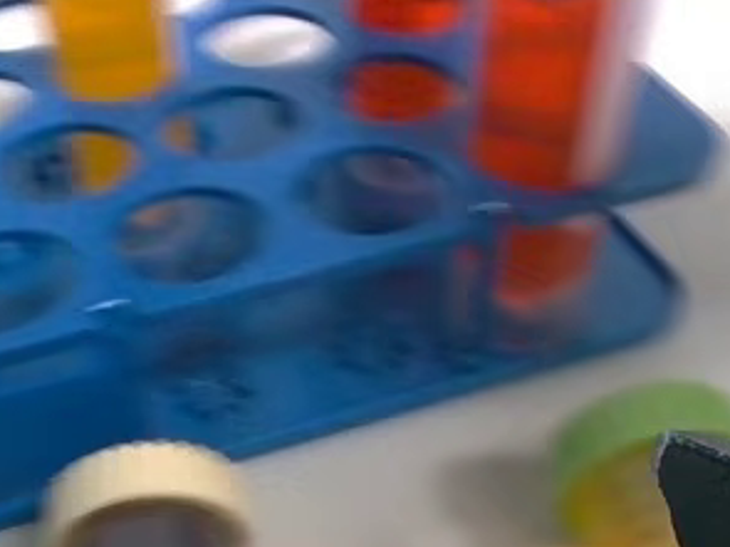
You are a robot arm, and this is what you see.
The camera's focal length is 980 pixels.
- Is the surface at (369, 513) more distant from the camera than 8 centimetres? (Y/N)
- Y
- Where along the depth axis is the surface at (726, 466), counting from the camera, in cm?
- About 9.3 centimetres
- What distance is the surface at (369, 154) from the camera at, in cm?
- About 20.7 centimetres
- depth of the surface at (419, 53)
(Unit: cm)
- About 23.6 centimetres
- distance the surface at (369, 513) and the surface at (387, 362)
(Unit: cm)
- About 3.8 centimetres
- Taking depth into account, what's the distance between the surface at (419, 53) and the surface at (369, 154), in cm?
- About 4.0 centimetres
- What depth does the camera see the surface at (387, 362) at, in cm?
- About 21.5 centimetres
